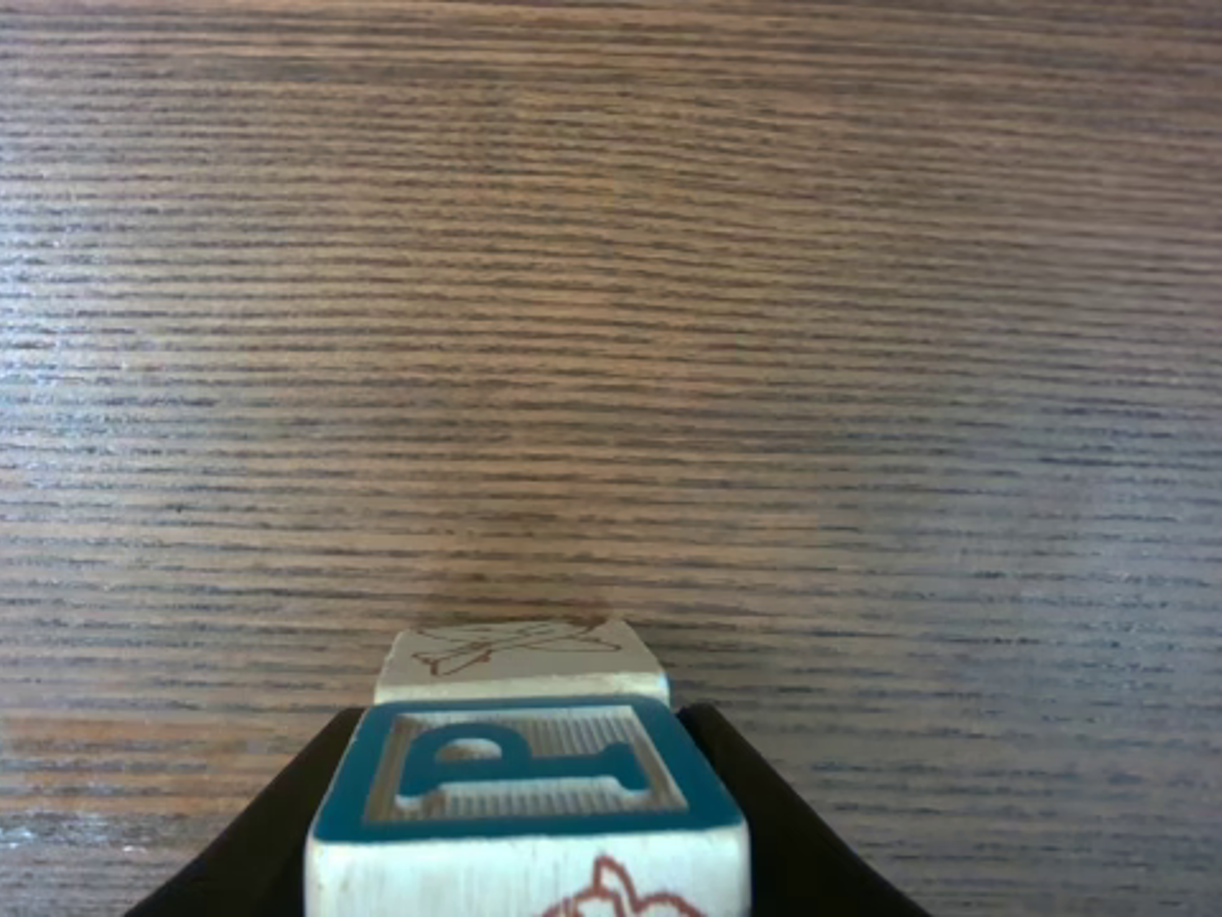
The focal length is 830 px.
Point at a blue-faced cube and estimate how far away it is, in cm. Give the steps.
Pixel: (512, 806)
Endpoints: (324, 806), (734, 806)
Span in the image = 734 − 324 = 410 px
Actual span ≈ 3.0 cm
Distance = focal length × actual span / span in the image = 830 × 3.0 / 410 = 6.1 cm
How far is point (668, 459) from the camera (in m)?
0.114
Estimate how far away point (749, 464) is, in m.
0.115
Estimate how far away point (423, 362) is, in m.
0.112
